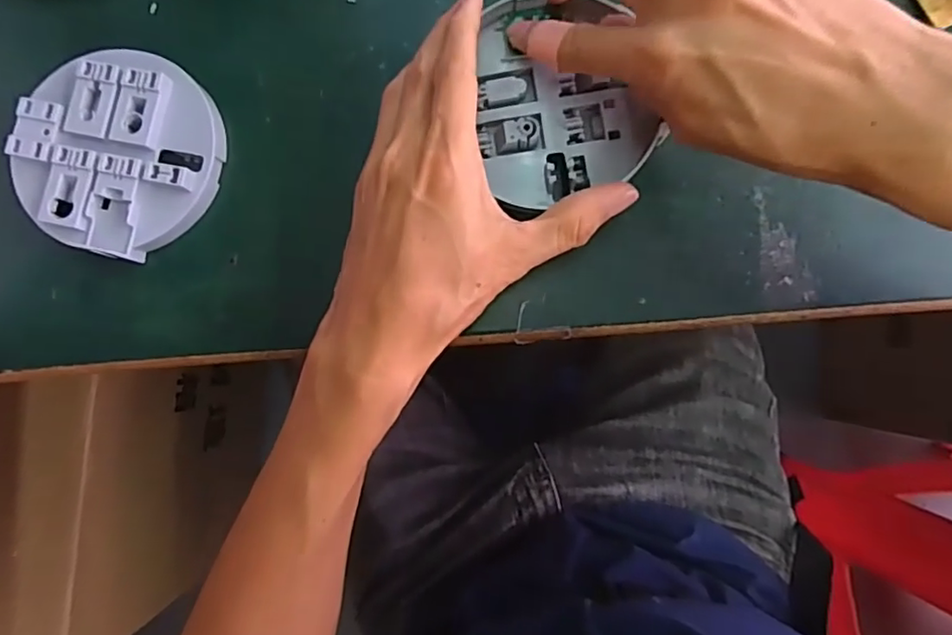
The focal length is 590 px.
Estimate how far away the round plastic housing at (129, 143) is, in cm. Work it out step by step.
Endpoints: (4, 152), (227, 152)
Actual span ≈ 11.2 cm
Span in pixels = 227 - 4 = 223 px
Depth = focal length * actual span / span in pixels = 590 * 11.2 / 223 = 29.6 cm
